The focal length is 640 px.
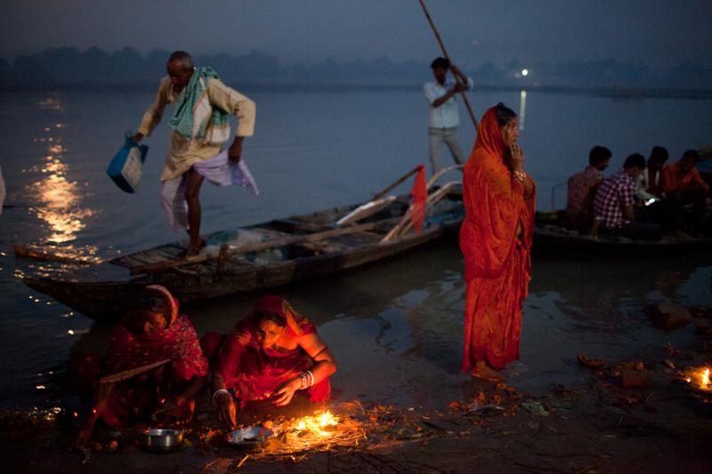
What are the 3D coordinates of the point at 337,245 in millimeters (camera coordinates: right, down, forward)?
(-203, 99, 7152)

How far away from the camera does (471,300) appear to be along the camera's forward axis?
4.27 metres

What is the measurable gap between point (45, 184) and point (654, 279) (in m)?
10.4

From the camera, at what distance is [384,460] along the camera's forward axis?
10.3ft

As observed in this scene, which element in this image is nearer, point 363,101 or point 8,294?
point 8,294

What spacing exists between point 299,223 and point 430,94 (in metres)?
3.29

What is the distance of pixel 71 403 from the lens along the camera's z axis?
3916mm

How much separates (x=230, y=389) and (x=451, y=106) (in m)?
6.96

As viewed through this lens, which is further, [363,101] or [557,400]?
[363,101]

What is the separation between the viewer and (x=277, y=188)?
12.6m

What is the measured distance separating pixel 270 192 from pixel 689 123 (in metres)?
24.6

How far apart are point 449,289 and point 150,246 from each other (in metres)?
3.79

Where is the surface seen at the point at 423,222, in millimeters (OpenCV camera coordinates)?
(814, -173, 7781)

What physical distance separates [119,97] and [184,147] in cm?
4167

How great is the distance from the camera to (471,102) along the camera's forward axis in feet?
166

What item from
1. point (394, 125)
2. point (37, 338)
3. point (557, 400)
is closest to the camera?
point (557, 400)

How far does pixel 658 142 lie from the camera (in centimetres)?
2205

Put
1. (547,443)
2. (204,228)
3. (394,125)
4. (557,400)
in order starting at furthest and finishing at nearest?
(394,125) → (204,228) → (557,400) → (547,443)

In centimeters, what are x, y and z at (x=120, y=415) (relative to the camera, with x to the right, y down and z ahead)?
(-131, 100, 358)

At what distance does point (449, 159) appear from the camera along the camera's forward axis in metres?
17.1

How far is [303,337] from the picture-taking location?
3729mm

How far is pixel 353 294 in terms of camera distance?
6.73 m
